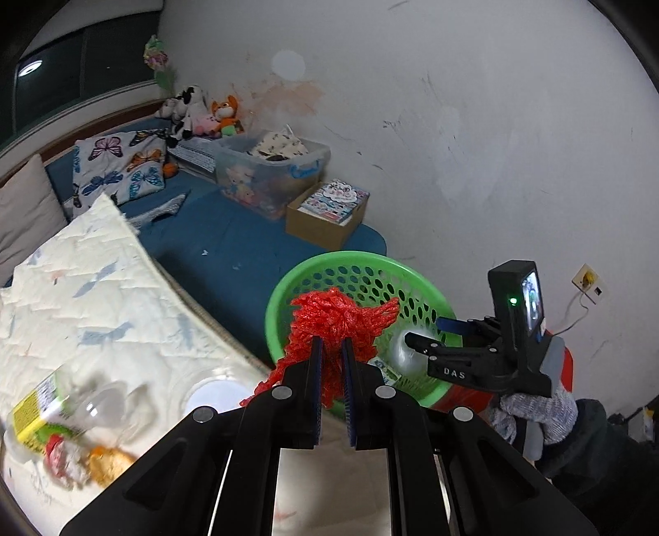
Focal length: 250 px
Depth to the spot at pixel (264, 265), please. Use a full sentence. Looking through the camera, the spot at pixel (264, 265) is about 75.6 centimeters away.
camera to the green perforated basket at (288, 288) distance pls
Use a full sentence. Seen from the camera, the green perforated basket at (288, 288) lies at a depth of 34.7 centimeters.
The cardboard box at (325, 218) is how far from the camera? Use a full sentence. The cardboard box at (325, 218) has a depth from the camera of 82.9 centimeters.
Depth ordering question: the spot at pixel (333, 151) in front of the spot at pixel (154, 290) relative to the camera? No
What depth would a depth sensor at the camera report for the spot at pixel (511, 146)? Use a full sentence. The distance from the camera to the spot at pixel (511, 146) is 53.6 centimeters.
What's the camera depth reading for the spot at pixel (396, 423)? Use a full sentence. The camera's distance to the spot at pixel (396, 423) comes out to 6.4 centimeters.
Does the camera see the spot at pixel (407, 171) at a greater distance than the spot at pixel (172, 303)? Yes
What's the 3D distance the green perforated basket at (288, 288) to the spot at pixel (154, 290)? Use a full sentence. The Euclidean distance from the green perforated basket at (288, 288) to the spot at pixel (154, 290) measures 18.1 centimeters.
